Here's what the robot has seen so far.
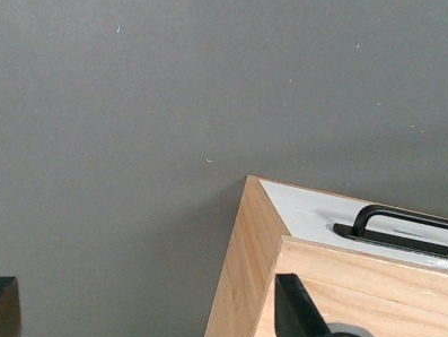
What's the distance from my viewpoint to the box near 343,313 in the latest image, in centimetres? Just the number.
41.5
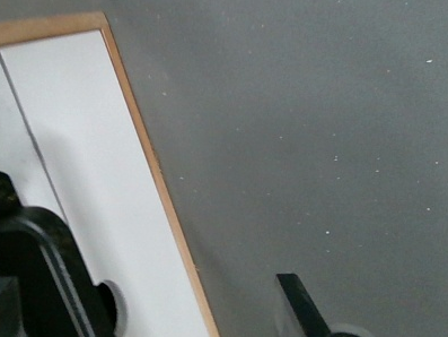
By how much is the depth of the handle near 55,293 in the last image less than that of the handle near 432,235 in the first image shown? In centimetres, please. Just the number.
34.1
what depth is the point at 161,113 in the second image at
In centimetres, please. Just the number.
32.4
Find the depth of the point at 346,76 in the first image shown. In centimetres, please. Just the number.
57.5
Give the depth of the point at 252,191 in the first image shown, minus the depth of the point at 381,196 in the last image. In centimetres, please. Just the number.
25.6
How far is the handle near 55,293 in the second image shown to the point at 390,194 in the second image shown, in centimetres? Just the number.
22.0
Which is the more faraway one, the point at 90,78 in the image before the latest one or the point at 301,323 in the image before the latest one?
point at 90,78 in the image before the latest one
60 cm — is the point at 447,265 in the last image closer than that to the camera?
yes
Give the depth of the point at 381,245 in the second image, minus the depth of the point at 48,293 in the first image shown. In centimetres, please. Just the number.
-29.5
